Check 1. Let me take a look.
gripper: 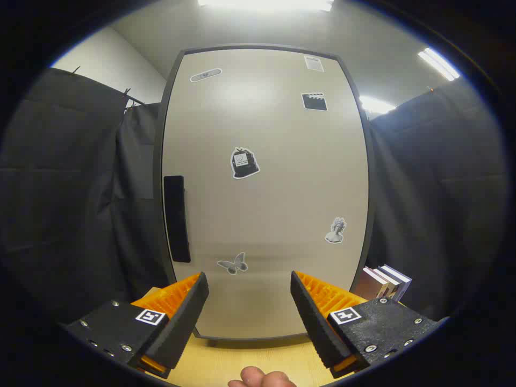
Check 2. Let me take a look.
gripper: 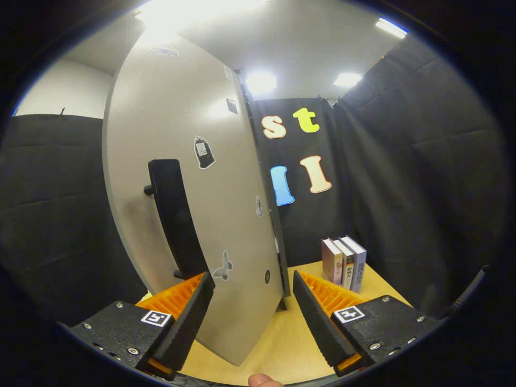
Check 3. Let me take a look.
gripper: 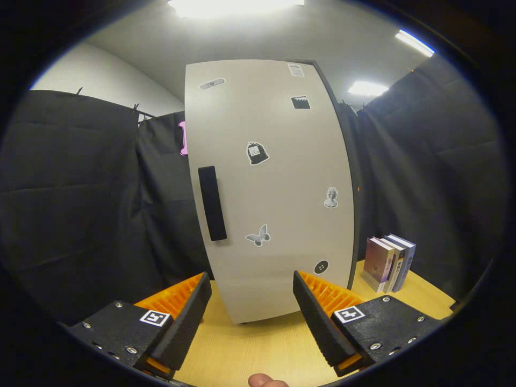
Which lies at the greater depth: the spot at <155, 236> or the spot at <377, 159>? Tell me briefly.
Looks like the spot at <377, 159>.
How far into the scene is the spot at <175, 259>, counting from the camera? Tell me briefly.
Depth: 0.920 meters.
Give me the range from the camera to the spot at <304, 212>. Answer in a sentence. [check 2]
Its depth is about 1.237 meters.
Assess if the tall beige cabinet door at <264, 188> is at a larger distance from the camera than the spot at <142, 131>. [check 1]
no
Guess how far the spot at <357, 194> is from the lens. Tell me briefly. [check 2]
Maybe 1.129 meters.
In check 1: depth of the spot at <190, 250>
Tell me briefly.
0.258 meters.
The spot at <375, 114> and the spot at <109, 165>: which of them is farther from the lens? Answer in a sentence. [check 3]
The more distant is the spot at <375, 114>.
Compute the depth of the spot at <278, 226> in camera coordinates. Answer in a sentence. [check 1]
It's roughly 0.266 meters from the lens.
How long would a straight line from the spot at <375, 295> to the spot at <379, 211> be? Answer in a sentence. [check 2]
It comes to 0.659 meters.
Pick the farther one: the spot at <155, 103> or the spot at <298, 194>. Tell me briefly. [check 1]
The spot at <155, 103>, I'd say.
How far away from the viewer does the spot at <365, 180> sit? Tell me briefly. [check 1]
0.267 meters from the camera.
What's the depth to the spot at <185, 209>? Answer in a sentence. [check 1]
Its depth is about 0.256 meters.
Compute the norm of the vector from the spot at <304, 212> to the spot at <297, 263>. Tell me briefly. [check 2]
0.429 meters or so.
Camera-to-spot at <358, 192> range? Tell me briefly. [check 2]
Depth: 1.113 meters.
